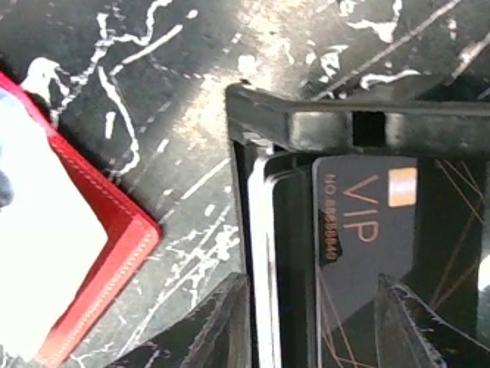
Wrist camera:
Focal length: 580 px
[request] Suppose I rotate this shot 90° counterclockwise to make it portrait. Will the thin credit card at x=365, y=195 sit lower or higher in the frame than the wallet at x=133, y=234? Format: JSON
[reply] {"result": "higher"}
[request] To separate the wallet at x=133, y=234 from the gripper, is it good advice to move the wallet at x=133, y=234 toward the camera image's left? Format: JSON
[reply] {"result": "yes"}
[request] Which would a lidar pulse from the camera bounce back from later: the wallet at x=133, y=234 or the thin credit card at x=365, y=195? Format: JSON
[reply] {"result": "the wallet"}
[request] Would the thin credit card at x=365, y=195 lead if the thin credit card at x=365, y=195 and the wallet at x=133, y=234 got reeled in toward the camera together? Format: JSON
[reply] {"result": "yes"}
